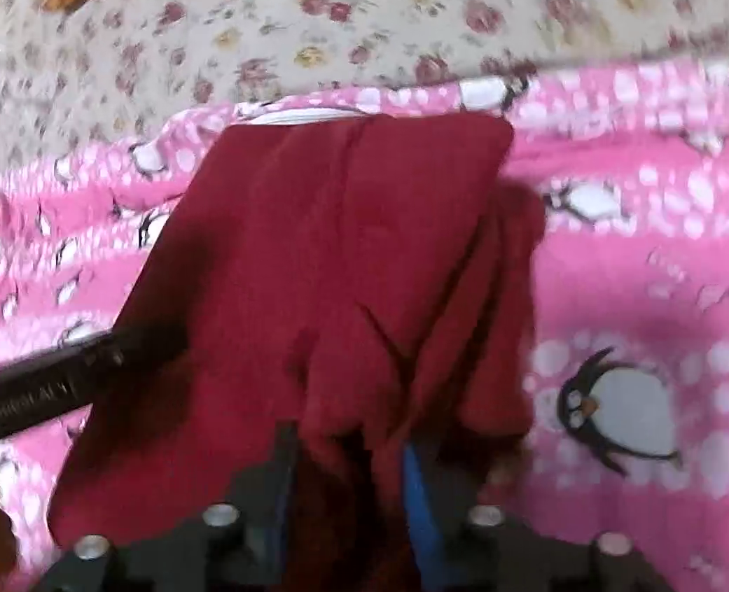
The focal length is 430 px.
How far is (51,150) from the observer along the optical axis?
470 millimetres

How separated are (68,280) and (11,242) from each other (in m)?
0.232

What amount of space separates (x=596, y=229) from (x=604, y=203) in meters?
0.026

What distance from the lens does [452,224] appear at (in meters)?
0.145

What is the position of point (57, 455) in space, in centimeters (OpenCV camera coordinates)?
(-19.6, 9.9, 20.9)

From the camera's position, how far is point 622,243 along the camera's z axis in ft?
0.623

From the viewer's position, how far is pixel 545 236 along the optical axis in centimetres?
21.3

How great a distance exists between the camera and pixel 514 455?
13.8cm

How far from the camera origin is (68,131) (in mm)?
458

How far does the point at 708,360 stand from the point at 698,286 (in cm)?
4.2

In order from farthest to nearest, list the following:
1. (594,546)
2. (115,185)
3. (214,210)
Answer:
(115,185)
(214,210)
(594,546)

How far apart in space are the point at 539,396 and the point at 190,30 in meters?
0.432

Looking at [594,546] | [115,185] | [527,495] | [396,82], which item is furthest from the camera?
[115,185]

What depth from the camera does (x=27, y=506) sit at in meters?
0.189

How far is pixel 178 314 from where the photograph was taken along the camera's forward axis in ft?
0.610

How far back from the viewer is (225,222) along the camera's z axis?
200mm

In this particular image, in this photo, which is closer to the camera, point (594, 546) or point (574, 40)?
point (594, 546)

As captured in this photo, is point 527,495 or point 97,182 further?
point 97,182

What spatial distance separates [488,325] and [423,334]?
0.034 metres

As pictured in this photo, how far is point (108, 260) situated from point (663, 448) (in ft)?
1.516

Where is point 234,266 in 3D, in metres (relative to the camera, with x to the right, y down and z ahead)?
(-0.058, -0.014, 0.187)

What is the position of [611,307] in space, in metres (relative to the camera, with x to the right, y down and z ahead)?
(0.107, 0.003, 0.165)

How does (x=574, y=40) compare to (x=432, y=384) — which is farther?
(x=574, y=40)
